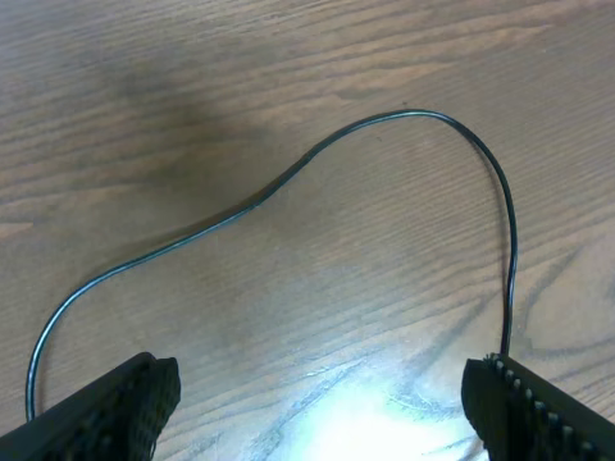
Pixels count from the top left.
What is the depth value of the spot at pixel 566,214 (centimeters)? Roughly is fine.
33 cm

